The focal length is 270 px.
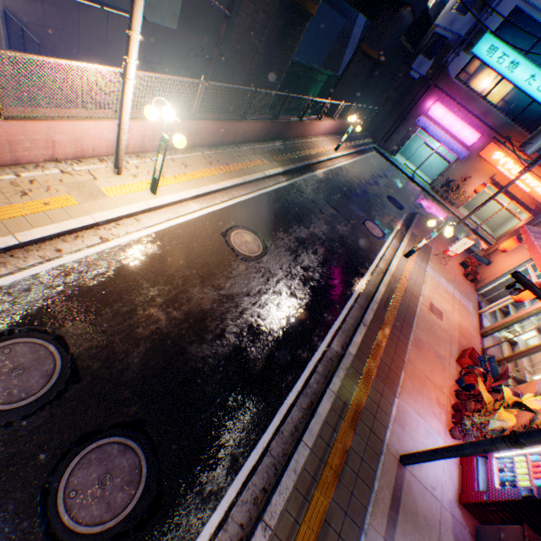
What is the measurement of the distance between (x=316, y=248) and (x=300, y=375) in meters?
5.02

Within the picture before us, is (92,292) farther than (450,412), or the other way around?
(450,412)

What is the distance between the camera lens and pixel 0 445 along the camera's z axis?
349 centimetres

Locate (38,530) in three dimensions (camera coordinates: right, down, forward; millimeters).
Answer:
(-2771, 3104, 3230)

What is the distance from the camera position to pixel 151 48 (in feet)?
56.6

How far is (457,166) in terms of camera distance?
23.5 meters

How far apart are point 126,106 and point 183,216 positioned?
2799 millimetres

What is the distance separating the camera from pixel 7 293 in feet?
14.9

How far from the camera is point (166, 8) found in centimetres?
1623

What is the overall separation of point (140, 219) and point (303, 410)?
5.95 m

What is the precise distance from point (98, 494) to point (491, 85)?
102ft

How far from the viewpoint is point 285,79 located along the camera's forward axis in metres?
34.0

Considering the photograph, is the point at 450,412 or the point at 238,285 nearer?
the point at 238,285

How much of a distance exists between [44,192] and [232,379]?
18.5ft

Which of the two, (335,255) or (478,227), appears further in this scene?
(478,227)

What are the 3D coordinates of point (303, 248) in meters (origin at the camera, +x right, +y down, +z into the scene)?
(1.18, -0.76, 9.53)

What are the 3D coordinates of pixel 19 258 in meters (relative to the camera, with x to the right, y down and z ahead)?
(-4.59, -0.22, 4.95)

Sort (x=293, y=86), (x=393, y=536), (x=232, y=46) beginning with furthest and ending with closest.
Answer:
(x=293, y=86), (x=232, y=46), (x=393, y=536)

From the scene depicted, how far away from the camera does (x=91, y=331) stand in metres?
4.79

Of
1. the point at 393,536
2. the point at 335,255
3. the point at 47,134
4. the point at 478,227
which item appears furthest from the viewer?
the point at 478,227

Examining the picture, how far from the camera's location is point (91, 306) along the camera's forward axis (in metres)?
5.05

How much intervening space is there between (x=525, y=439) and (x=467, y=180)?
2565cm

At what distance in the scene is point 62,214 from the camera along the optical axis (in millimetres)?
5672
